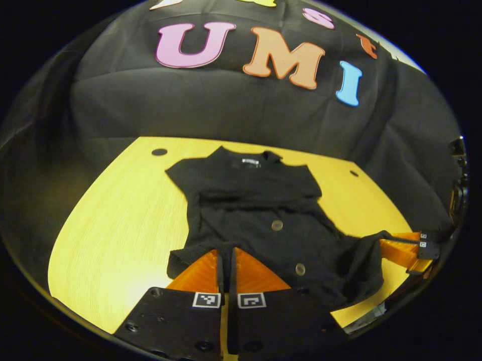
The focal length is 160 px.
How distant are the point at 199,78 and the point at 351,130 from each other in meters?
0.74

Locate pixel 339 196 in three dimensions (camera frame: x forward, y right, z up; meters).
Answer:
(0.428, 0.310, -0.055)

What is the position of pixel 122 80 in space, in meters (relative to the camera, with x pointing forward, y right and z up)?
(0.369, -0.456, 0.459)

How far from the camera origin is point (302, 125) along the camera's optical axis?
25.19 inches

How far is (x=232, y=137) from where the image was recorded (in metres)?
0.64

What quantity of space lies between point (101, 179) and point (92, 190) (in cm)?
4.9

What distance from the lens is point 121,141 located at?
53.0 centimetres

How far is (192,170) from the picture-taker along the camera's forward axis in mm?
382

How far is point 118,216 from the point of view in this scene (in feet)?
0.74

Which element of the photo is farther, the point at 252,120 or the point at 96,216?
the point at 252,120

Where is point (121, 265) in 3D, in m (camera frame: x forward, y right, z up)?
(0.152, -0.173, -0.144)

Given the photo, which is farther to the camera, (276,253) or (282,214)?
(282,214)

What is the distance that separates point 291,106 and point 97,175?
3.286ft

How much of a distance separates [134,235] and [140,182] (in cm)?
16.7

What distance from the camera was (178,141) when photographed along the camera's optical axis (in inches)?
22.09

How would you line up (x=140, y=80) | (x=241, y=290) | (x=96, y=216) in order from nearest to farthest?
(x=241, y=290) → (x=96, y=216) → (x=140, y=80)

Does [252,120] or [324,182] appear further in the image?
[252,120]

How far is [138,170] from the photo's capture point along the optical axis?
364 mm

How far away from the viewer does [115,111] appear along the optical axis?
0.44m

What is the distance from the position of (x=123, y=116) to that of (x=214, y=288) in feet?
2.33

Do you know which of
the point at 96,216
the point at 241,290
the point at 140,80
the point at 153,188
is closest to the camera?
the point at 241,290

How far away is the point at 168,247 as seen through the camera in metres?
0.21

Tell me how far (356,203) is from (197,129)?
65.5 cm
